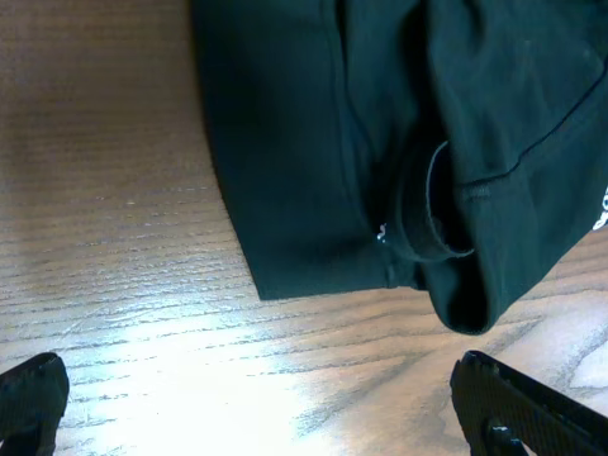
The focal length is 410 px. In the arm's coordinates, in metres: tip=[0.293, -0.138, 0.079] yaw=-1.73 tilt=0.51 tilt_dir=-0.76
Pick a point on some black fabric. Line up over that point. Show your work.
Black fabric: pixel (445, 124)
Where the gripper would land: (196, 296)
Error right in the image ≈ 0.109 m
Error up in the image ≈ 0.078 m
Image right, in the arm's axes = (cos(yaw), sin(yaw)) = (cos(-1.73), sin(-1.73)) = (-0.159, -0.987)
Image up, in the arm's axes = (-sin(yaw), cos(yaw)) = (0.987, -0.159)
Move = error right × image right + error up × image up = 0.109 × (-0.159, -0.987) + 0.078 × (0.987, -0.159) = (0.060, -0.120) m
New position = tip + move = (0.293, -0.138) + (0.060, -0.120) = (0.353, -0.258) m
Length of the move = √(0.060² + (-0.120)²) = 0.134 m
Lined up before moving (within 0.02 m)? 0.134 ≥ 0.02, so no
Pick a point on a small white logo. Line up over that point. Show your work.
Small white logo: pixel (601, 223)
Where the gripper would land: (196, 296)
Error right in the image ≈ 0.220 m
Error up in the image ≈ 0.033 m
Image right, in the arm's axes = (cos(yaw), sin(yaw)) = (cos(-1.73), sin(-1.73)) = (-0.159, -0.987)
Image up, in the arm's axes = (-sin(yaw), cos(yaw)) = (0.987, -0.159)
Move = error right × image right + error up × image up = 0.220 × (-0.159, -0.987) + 0.033 × (0.987, -0.159) = (-0.002, -0.222) m
New position = tip + move = (0.293, -0.138) + (-0.002, -0.222) = (0.291, -0.360) m
Length of the move = √((-0.002)² + (-0.222)²) = 0.222 m
Lined up before moving (within 0.02 m)? 0.222 ≥ 0.02, so no
